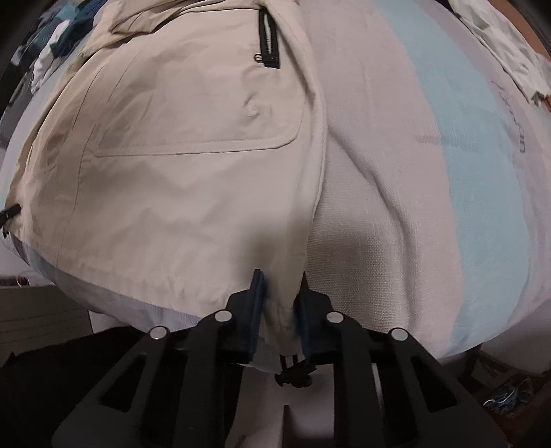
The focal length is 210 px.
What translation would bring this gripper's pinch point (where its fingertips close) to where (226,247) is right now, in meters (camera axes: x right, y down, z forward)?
(-0.035, -0.022, 0.002)

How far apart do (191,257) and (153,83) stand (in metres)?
0.19

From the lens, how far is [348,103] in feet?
0.46

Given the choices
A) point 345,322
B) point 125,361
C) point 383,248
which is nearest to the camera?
point 125,361

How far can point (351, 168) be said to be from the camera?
132 millimetres

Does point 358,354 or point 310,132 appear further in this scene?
point 310,132

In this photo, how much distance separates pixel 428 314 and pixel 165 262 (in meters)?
0.20

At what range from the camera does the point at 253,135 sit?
14.0 cm

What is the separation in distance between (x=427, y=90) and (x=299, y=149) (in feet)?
0.53

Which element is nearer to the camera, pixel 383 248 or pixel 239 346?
pixel 239 346

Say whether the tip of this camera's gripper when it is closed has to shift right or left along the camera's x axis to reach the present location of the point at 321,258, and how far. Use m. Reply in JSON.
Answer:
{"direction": "right", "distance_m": 0.025}

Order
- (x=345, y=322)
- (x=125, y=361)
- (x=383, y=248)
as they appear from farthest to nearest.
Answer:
(x=383, y=248)
(x=345, y=322)
(x=125, y=361)

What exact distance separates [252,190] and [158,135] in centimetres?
9.9

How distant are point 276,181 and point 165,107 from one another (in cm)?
12.6

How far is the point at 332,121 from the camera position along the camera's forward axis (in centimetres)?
13.6

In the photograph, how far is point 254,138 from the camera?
14.0cm

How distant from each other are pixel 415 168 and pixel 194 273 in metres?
0.18

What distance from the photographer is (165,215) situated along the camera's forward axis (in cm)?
13.8

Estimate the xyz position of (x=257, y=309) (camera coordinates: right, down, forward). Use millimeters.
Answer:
(-10, 37, 87)

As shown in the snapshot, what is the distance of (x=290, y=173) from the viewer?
0.13 m

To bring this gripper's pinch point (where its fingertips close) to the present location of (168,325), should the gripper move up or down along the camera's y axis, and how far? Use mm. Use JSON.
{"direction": "down", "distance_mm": 39}

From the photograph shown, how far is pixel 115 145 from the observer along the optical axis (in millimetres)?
144

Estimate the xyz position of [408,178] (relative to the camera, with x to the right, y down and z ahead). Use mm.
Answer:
(94, -34, 131)

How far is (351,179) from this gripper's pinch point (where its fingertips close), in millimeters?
81

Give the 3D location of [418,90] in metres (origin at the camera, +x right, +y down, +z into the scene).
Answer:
(0.136, -0.132, 0.141)

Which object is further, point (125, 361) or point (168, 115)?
point (168, 115)

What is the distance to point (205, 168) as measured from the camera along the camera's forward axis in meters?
0.14
